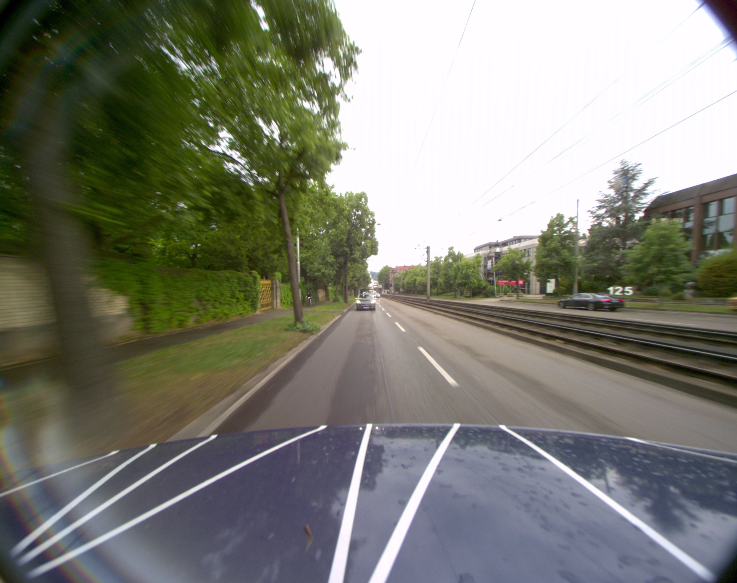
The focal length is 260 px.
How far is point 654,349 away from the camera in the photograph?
6.91 metres

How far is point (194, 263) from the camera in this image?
28797 mm

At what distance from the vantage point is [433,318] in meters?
15.6

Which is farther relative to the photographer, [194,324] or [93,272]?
[194,324]

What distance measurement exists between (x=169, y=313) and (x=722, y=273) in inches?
1440

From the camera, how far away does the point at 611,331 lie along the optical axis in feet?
31.1

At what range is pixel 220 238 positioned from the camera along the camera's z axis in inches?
786

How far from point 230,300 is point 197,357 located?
921cm

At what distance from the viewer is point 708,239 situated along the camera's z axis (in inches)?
1107

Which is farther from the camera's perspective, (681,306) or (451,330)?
(681,306)

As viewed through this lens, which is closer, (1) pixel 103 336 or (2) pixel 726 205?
(1) pixel 103 336

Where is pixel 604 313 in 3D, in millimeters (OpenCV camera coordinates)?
(17895, 1482, 19718)

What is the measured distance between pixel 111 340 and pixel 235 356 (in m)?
5.04

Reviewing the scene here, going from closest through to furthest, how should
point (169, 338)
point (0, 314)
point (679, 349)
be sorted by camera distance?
1. point (0, 314)
2. point (679, 349)
3. point (169, 338)

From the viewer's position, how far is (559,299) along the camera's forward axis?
116ft

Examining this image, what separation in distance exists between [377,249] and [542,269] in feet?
62.1

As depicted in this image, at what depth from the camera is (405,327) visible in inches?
476

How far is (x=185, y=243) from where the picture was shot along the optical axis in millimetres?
25662

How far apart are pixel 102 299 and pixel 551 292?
46160 millimetres

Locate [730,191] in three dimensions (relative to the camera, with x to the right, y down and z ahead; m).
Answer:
(33.55, -9.59, 24.08)

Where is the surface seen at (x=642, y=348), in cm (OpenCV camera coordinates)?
(696, 137, 661)

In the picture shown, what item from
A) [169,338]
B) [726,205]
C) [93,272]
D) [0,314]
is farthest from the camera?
[726,205]

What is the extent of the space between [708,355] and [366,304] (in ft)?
59.4
